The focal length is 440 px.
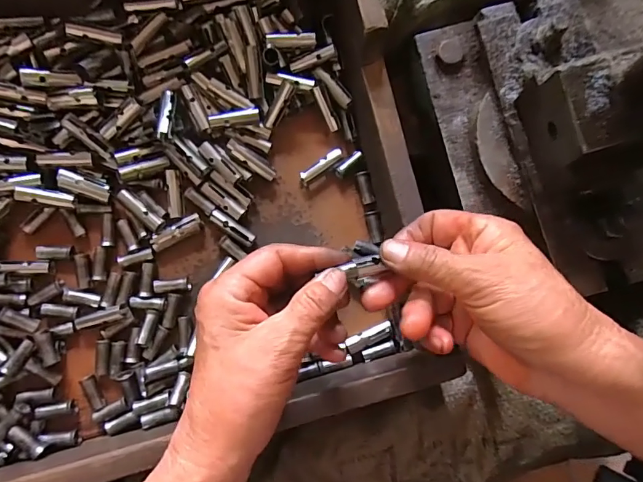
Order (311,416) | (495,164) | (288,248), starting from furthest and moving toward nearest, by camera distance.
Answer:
1. (495,164)
2. (311,416)
3. (288,248)

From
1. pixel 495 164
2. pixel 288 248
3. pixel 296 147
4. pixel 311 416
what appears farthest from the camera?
pixel 296 147

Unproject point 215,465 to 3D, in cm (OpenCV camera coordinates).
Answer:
(-5.0, 10.5, 20.6)

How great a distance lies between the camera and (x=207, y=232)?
0.337 meters

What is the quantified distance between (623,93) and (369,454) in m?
0.281

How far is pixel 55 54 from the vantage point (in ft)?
0.997

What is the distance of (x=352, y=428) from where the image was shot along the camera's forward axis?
326mm

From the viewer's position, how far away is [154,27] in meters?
0.313

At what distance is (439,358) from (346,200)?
0.138 meters

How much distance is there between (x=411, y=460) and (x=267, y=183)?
0.236 metres

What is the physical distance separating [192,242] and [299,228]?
0.083 m

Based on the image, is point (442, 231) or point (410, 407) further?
point (410, 407)

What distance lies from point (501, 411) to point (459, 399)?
0.029 m

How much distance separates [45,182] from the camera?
12.34 inches

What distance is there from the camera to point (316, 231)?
343 millimetres

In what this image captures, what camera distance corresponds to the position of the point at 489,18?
1.032 ft

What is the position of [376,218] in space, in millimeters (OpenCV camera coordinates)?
(43, -17, 341)

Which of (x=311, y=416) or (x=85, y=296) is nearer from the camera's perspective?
(x=311, y=416)

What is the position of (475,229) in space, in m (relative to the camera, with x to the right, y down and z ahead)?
(0.088, -0.007, 0.251)

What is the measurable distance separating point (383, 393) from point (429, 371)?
33mm

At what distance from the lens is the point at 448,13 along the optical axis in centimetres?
32.7

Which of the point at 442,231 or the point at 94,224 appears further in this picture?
the point at 94,224

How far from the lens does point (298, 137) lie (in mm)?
350
